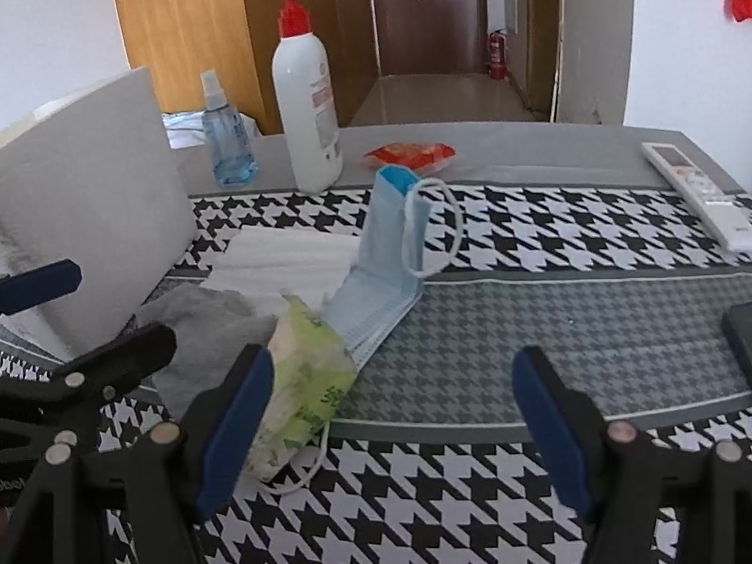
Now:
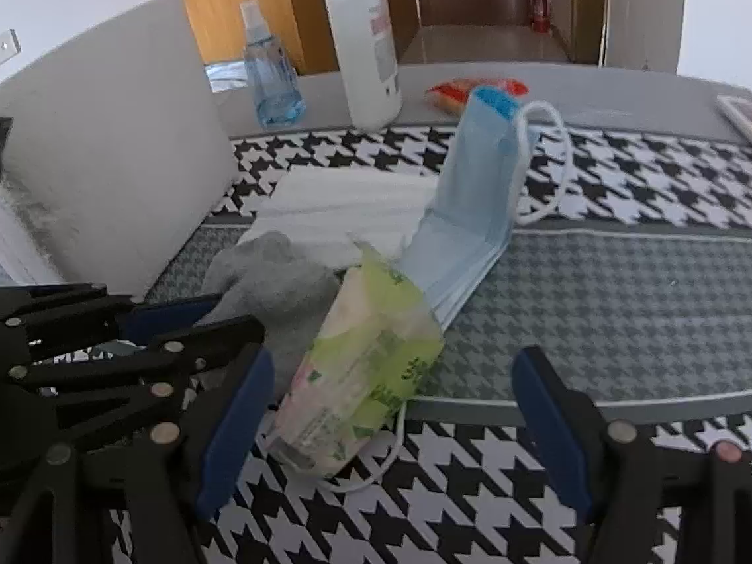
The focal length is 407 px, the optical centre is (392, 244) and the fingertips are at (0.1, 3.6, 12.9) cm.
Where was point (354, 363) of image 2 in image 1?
[283, 388]
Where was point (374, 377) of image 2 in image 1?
[298, 400]
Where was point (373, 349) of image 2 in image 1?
[297, 377]
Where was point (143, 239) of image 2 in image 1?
[115, 290]
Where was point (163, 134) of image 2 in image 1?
[131, 197]
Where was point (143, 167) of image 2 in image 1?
[115, 226]
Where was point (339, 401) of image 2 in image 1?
[272, 418]
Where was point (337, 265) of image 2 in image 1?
[272, 312]
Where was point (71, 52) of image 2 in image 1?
[56, 123]
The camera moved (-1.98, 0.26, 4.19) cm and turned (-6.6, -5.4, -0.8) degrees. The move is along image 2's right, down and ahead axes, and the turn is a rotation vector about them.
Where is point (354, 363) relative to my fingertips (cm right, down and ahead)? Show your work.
Same point in image 1: (283, 388)
Lens distortion: too large to triangulate
Depth by eye ≈ 13.5 cm
Right of the camera ≈ -1.3 cm
Down from the camera ≈ 4.1 cm
From the fingertips = (right, down, depth) - fingertips = (-1.3, 4.1, 13.5) - (0.1, 3.6, 12.9) = (-1.4, 0.5, 0.6) cm
Would closing now pinch that exact spot? yes
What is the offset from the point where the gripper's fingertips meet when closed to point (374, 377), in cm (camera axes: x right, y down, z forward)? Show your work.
Same point in image 1: (298, 400)
Lens distortion: too large to triangulate
Depth by eye ≈ 13.6 cm
Right of the camera ≈ -0.6 cm
Down from the camera ≈ 4.6 cm
From the fingertips = (right, down, depth) - fingertips = (-0.6, 4.6, 13.6) - (0.1, 3.6, 12.9) = (-0.7, 1.0, 0.7) cm
Would closing now pinch that exact spot? maybe
